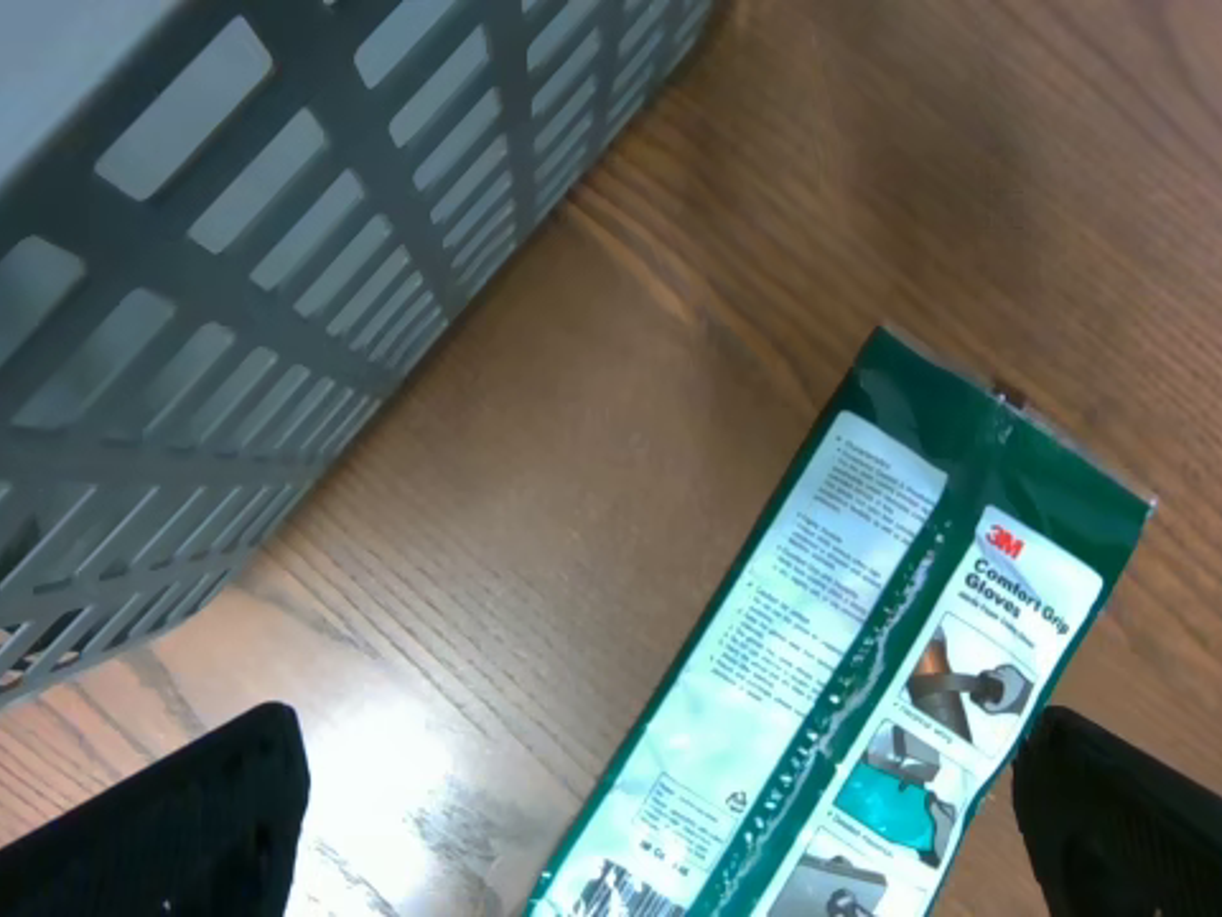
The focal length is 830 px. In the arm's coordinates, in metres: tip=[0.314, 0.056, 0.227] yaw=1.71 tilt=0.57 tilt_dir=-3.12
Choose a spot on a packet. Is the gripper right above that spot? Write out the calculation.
Packet: at (940, 543)
Where the gripper would land: (604, 610)
Gap right in the picture ≈ 0.134 m
Gap up in the picture ≈ 0.029 m
Picture right, in the arm's axes = (cos(yaw), sin(yaw)) = (cos(1.71), sin(1.71)) = (-0.139, 0.990)
Picture up, in the arm's axes = (-sin(yaw), cos(yaw)) = (-0.990, -0.139)
Move = gap right × picture right + gap up × picture up = 0.134 × (-0.139, 0.990) + 0.029 × (-0.990, -0.139) = (-0.047, 0.129) m
Goal = tip + move = (0.314, 0.056) + (-0.047, 0.129) = (0.267, 0.185) m
Distance to move = √((-0.047)² + 0.129²) = 0.137 m
Lined up (within 0.02 m)? 0.137 ≥ 0.02, so no
